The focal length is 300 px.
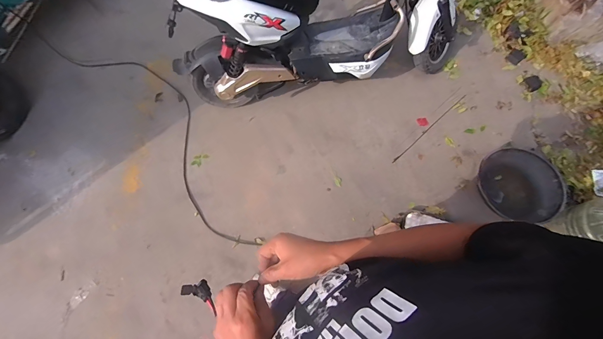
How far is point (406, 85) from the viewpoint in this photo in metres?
1.718

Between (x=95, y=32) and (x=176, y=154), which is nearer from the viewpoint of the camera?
(x=176, y=154)

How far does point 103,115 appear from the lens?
175.3cm

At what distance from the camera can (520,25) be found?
183.7 centimetres

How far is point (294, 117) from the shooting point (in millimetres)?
1642

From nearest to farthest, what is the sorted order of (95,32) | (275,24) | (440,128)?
(275,24), (440,128), (95,32)

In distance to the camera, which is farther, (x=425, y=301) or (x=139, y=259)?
(x=139, y=259)

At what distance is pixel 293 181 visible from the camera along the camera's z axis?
155.8 centimetres

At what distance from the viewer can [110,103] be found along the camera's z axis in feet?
5.810

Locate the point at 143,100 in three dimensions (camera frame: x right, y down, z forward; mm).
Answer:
(-939, -411, 1777)

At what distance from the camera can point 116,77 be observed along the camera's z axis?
1.828 m

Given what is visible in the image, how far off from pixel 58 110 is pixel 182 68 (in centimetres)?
93.7

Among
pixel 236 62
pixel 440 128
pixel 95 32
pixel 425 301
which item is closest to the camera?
pixel 425 301

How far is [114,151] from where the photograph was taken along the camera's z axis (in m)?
1.689

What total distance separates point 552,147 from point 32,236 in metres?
2.747

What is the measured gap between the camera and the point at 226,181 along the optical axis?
5.258 ft

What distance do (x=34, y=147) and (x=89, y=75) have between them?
0.527 m

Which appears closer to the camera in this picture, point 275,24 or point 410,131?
point 275,24

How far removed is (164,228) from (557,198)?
190.6 cm

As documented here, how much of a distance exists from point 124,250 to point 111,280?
0.144m

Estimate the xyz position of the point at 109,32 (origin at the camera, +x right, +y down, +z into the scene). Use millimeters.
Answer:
(-1300, -926, 2023)

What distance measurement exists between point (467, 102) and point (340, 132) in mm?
756

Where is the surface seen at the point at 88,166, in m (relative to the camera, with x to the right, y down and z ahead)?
(-1.188, -0.015, 1.669)
